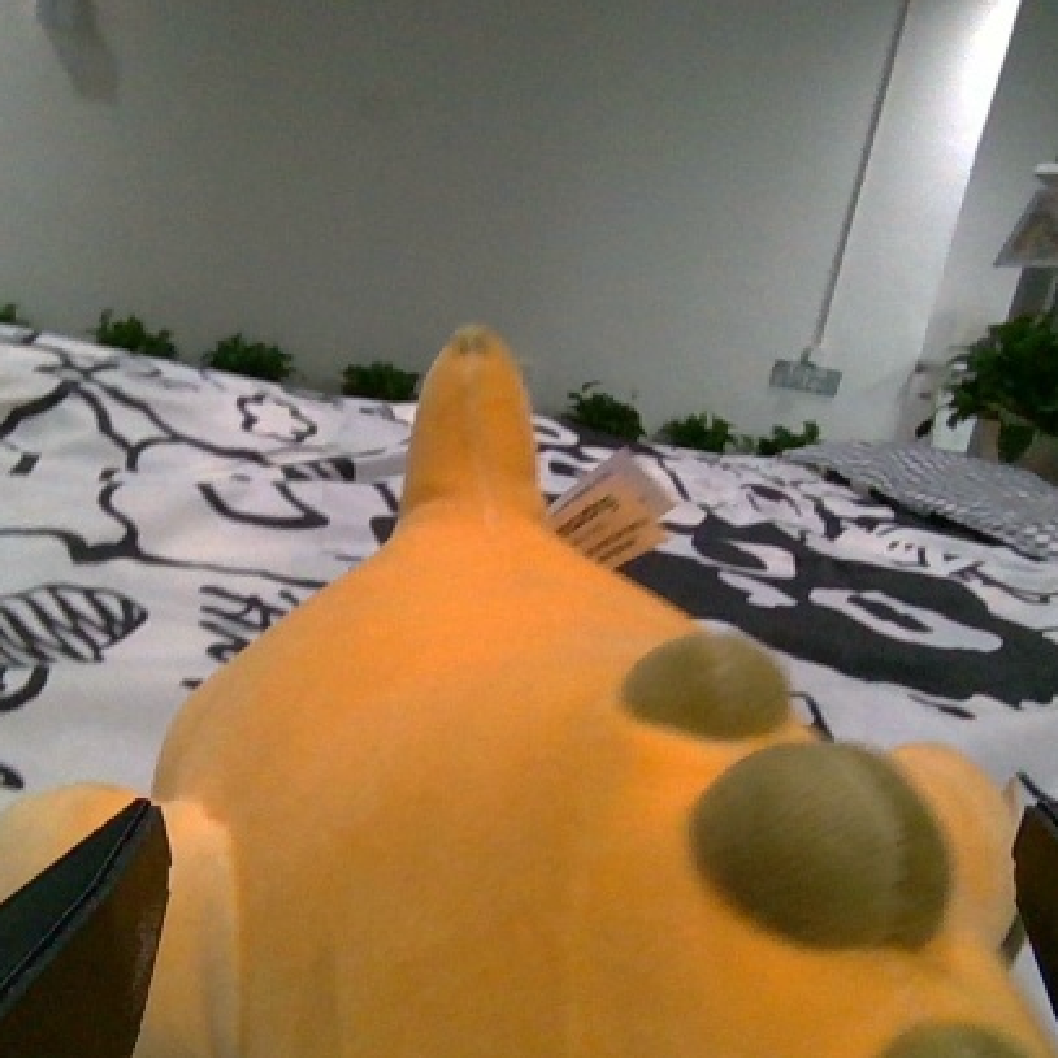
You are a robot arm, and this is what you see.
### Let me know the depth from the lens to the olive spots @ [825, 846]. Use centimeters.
~8.3 cm

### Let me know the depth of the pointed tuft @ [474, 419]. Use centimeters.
~23.8 cm

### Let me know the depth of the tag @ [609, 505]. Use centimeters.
~25.8 cm

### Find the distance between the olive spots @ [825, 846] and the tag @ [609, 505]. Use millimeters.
~181 mm

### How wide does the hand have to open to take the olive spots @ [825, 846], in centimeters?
~2.0 cm

